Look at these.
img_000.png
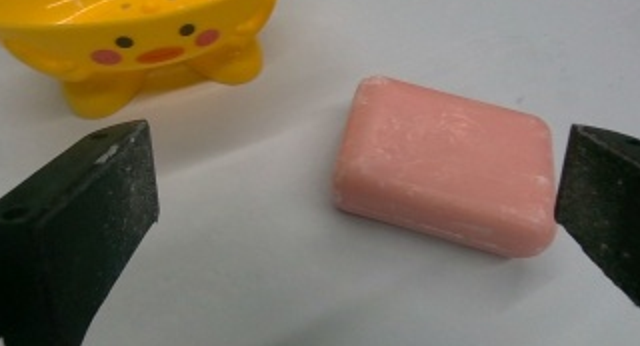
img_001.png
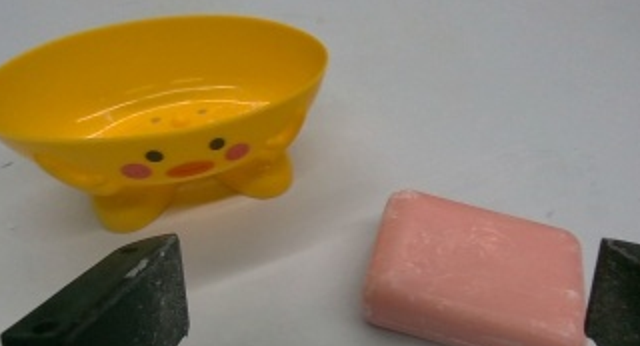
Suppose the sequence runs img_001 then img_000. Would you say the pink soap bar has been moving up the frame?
yes
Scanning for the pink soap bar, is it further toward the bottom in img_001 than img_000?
yes
